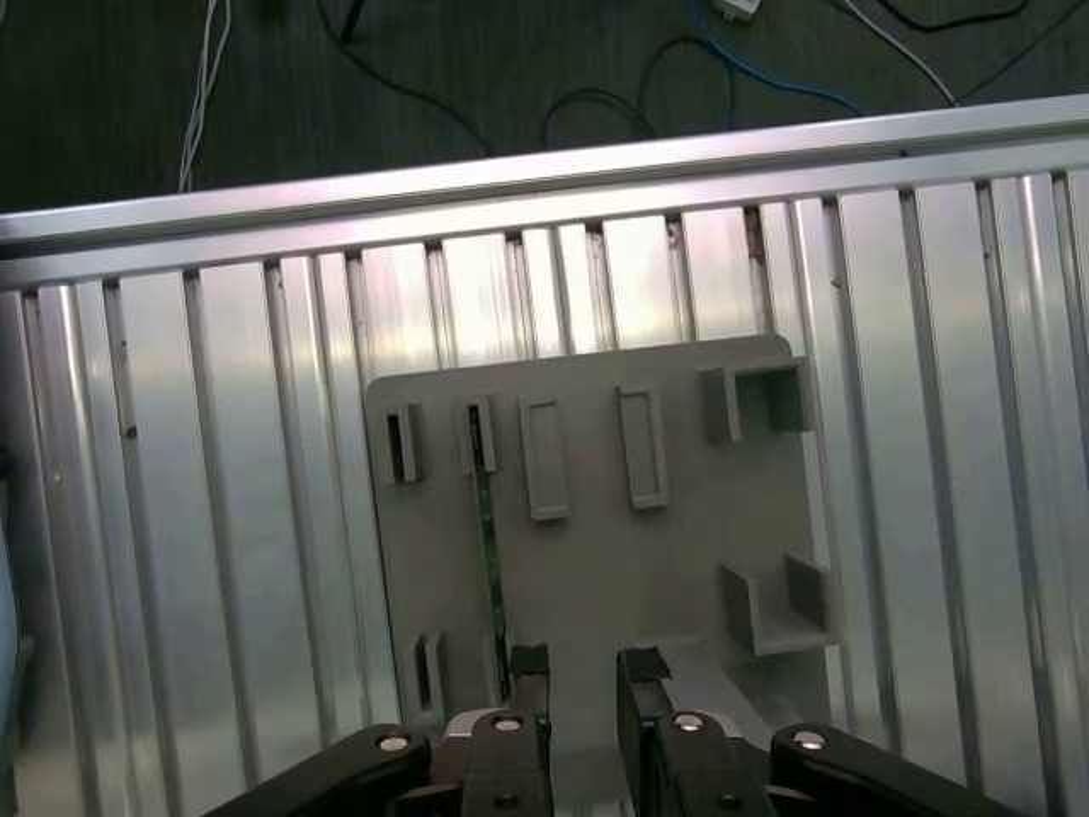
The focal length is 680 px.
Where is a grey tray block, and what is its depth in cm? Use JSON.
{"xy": [621, 511], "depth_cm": 32.2}
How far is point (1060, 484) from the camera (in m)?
0.336
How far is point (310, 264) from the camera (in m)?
0.329
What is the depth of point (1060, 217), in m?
0.340
